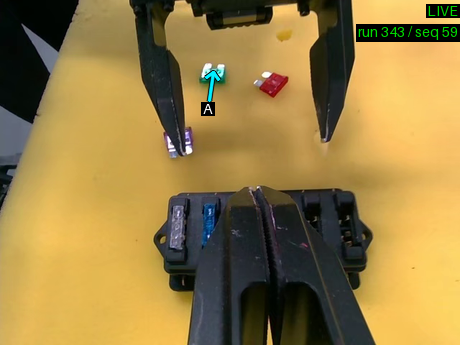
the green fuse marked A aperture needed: 18 mm
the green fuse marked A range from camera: 203 mm
